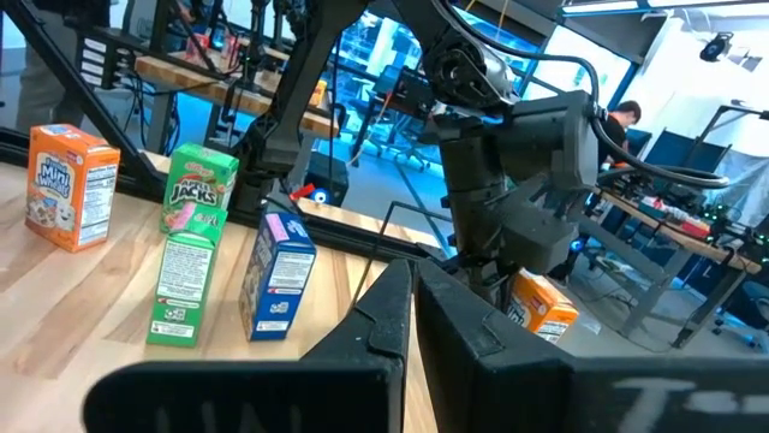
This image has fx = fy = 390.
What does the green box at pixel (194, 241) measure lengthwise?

Maybe 134 millimeters.

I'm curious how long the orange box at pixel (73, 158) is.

Maybe 134 millimeters.

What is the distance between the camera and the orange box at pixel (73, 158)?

Roughly 404 millimeters from the viewpoint.

